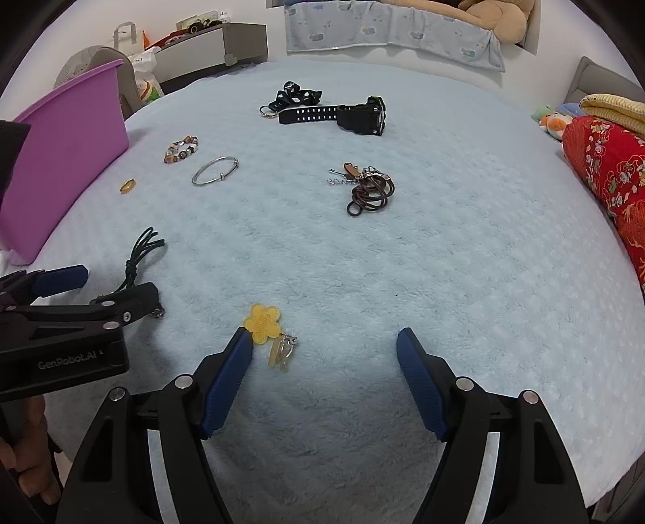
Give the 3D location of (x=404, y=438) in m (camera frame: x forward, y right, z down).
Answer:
(0.085, 0.034, 0.069)

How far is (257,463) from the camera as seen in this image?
7.8 cm

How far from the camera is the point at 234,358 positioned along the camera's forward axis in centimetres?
9.0

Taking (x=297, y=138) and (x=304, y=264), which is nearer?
(x=304, y=264)

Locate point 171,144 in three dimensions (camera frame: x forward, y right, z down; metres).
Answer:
(0.264, -0.215, -0.184)

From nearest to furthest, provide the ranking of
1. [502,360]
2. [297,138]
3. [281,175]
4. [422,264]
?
[502,360] < [422,264] < [281,175] < [297,138]

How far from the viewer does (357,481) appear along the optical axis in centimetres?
7.4

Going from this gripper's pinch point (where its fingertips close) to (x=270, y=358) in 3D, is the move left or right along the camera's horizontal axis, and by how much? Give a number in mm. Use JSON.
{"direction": "left", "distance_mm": 26}

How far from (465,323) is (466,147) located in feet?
0.896

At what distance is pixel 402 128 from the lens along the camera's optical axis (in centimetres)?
28.0

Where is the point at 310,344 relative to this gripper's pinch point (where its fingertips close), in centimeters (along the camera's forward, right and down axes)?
(-1.6, -0.8, -0.5)

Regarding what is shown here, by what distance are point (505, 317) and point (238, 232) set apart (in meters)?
0.179

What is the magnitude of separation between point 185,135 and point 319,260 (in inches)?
13.05

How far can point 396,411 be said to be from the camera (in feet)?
0.306

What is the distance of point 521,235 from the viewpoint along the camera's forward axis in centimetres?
16.3

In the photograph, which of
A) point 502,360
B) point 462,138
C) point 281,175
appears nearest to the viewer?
point 502,360

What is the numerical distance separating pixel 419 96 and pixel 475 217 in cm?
46.8

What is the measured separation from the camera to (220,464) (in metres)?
0.076

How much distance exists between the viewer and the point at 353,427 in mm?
89

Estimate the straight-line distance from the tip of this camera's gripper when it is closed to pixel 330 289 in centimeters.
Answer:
2.9

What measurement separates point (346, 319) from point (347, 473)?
0.241ft

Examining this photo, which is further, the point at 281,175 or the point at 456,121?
the point at 456,121

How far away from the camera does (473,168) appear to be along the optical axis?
225 mm

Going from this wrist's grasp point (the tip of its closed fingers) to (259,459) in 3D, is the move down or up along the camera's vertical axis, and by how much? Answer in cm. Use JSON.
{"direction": "down", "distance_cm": 3.9}

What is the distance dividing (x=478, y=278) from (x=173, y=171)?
0.301 meters

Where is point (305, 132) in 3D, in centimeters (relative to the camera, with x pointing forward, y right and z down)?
(25.9, -2.2, -17.1)

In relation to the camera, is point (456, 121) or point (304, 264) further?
point (456, 121)
